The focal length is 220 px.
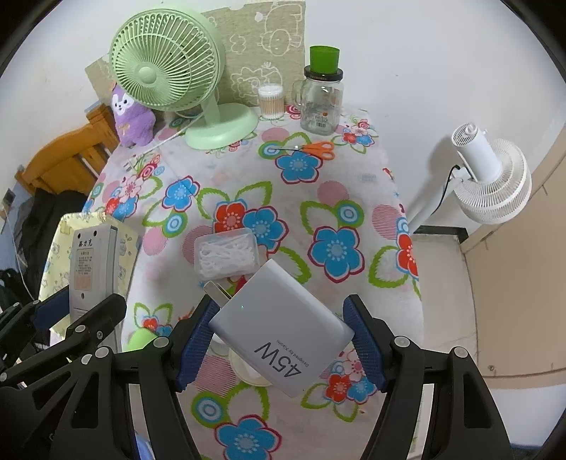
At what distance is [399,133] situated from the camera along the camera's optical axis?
0.53m

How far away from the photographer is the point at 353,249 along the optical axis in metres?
0.30

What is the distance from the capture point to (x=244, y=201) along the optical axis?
346 mm

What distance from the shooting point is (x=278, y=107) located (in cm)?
42.2

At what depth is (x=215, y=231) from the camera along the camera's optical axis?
12.89 inches

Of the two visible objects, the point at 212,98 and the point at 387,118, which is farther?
the point at 387,118

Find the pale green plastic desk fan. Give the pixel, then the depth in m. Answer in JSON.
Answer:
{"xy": [166, 76], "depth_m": 0.219}

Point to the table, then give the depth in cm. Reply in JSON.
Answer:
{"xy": [354, 177], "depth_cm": 35.9}

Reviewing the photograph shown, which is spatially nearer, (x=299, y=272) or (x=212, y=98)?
(x=299, y=272)

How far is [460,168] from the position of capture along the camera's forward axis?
425 mm

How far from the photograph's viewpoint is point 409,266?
0.28 metres

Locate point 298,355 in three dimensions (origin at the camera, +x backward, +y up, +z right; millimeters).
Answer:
(-89, -51, 8)

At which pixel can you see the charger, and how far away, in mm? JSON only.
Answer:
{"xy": [279, 329], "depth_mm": 93}

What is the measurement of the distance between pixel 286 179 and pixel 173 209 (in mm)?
205

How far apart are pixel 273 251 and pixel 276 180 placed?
129 millimetres

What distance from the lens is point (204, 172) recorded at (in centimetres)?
38.3

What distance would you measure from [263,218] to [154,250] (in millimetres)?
189

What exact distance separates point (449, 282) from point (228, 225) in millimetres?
1267

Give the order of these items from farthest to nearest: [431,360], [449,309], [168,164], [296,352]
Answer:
[449,309] → [168,164] → [296,352] → [431,360]

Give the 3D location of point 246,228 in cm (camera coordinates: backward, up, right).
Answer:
(-29.6, 1.9, -4.8)
